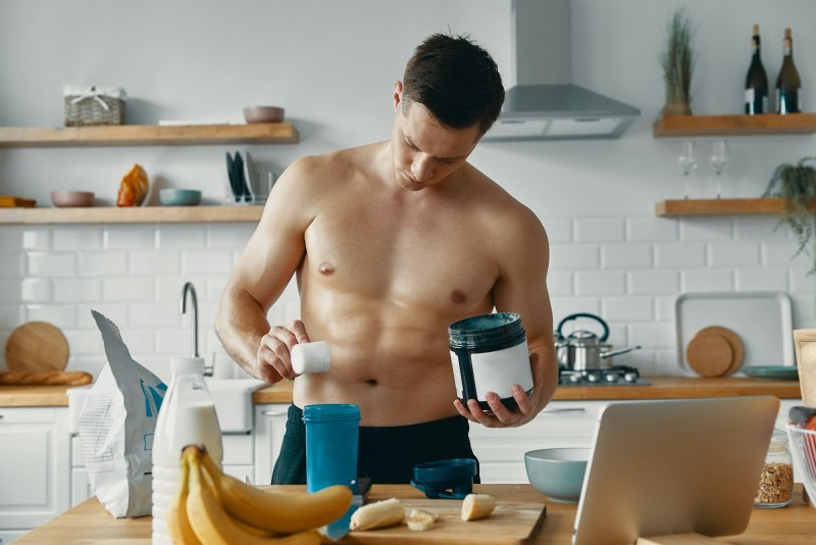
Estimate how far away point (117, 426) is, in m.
1.48
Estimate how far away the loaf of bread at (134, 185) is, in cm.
384.6
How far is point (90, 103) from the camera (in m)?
3.83
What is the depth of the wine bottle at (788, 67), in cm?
380.5
